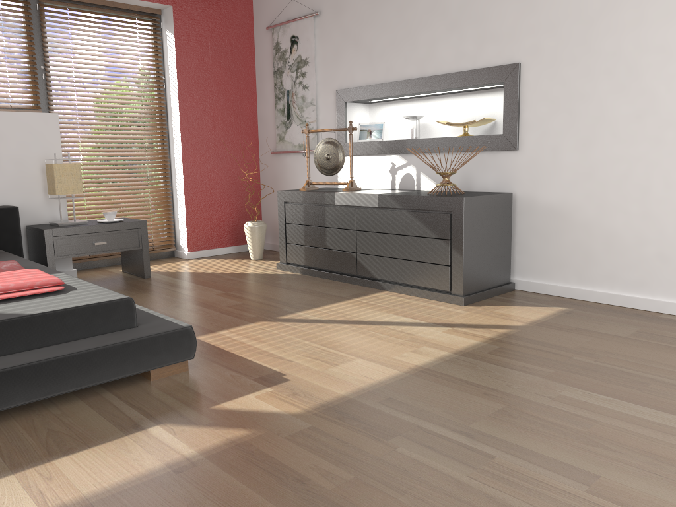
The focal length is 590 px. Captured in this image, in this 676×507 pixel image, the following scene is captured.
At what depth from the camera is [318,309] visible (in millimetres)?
3284

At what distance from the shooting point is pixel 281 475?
1.55m

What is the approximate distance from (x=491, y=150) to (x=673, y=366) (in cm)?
179

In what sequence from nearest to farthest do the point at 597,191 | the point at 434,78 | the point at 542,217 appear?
the point at 597,191, the point at 542,217, the point at 434,78

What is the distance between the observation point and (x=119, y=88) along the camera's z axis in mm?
4745

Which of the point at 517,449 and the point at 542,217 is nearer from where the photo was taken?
the point at 517,449

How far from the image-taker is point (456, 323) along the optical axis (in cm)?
295

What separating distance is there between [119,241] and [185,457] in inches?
110

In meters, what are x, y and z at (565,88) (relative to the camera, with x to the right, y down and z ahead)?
(1.28, -0.93, 3.29)

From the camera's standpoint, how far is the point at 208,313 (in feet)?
10.6

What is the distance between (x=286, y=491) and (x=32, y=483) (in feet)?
2.22

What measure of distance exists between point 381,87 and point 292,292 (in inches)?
65.6

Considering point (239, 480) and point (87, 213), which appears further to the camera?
point (87, 213)

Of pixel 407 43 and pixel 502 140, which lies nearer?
pixel 502 140

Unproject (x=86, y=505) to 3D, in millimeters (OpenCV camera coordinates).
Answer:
(-615, 617, 1434)

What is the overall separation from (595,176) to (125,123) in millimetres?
3594

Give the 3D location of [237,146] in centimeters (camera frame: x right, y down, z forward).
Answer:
(-91, -97, 534)

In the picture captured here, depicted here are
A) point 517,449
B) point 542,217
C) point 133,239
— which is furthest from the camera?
point 133,239

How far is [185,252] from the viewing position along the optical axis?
201 inches

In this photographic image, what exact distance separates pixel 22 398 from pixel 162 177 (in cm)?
340

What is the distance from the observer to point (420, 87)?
4007 mm

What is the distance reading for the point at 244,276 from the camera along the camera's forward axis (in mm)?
4263

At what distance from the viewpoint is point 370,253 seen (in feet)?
12.5
